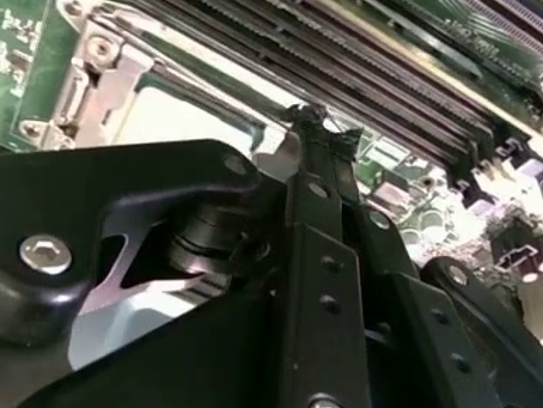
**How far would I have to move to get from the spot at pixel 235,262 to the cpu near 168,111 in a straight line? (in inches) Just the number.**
3.0

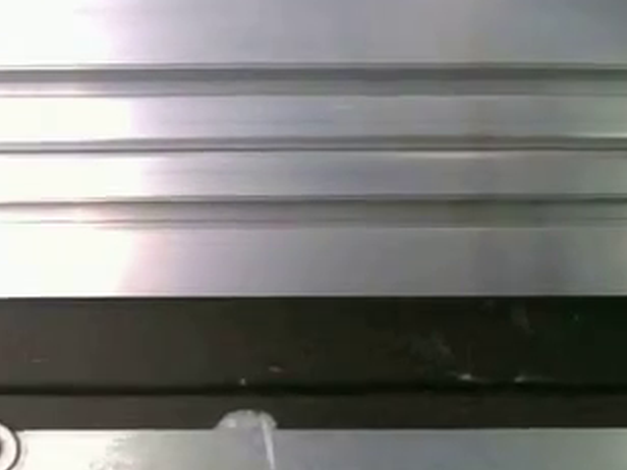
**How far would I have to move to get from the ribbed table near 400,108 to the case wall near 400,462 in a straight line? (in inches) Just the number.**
7.6

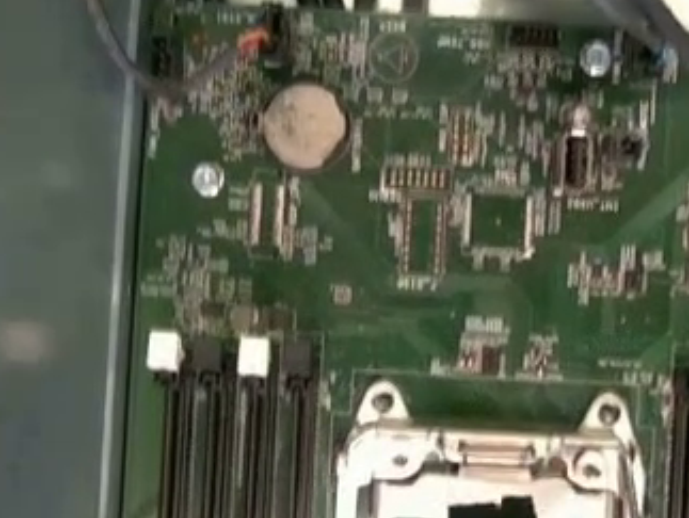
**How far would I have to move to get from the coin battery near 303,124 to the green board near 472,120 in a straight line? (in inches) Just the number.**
1.6

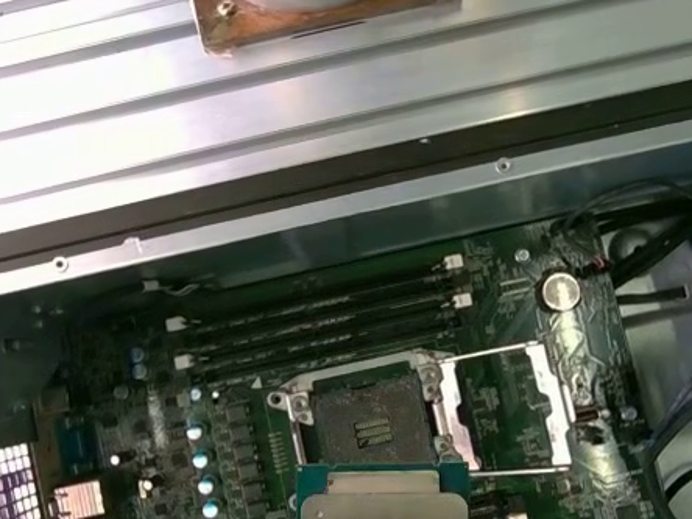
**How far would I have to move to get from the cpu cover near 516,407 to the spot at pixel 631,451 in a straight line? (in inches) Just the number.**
2.6

